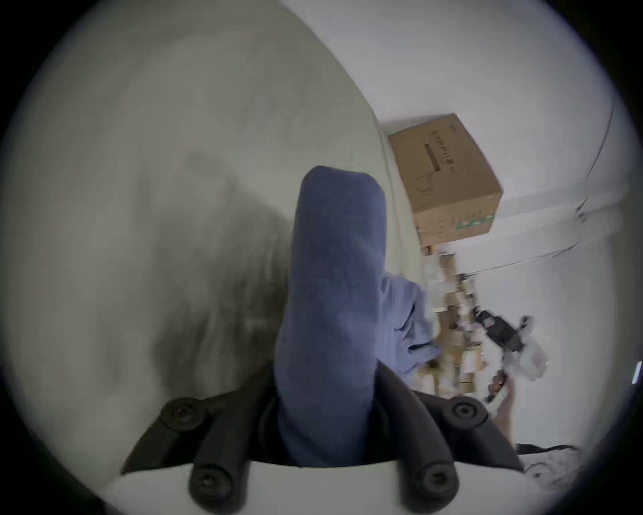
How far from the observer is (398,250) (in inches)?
14.97

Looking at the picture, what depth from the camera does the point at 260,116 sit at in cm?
11.6

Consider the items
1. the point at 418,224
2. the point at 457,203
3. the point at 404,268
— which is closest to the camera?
the point at 404,268

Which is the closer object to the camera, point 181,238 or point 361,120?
point 181,238

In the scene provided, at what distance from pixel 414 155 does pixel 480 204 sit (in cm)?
44.7

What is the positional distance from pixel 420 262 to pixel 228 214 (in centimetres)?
76.4

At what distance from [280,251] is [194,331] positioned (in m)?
0.07

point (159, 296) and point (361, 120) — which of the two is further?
point (361, 120)

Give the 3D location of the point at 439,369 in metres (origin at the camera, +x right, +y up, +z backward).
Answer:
(0.805, -0.761, -0.996)

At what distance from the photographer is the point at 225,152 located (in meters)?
0.09

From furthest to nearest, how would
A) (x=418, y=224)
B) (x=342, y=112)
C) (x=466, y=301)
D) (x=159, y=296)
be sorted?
1. (x=466, y=301)
2. (x=418, y=224)
3. (x=342, y=112)
4. (x=159, y=296)

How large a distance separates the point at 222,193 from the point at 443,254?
2008mm

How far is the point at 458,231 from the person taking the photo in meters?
0.97

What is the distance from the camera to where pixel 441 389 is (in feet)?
3.04

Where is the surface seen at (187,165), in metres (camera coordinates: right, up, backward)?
(-0.066, 0.046, -0.071)

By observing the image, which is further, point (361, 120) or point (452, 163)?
point (452, 163)

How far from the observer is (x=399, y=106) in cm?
79.2

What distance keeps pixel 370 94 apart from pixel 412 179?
516 millimetres

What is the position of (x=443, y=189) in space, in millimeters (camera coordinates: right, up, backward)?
(584, 331, -759)

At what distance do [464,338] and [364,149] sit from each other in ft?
5.78

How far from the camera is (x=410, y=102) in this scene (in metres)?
0.75

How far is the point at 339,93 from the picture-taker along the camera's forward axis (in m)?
0.33

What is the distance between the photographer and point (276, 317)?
0.341 ft
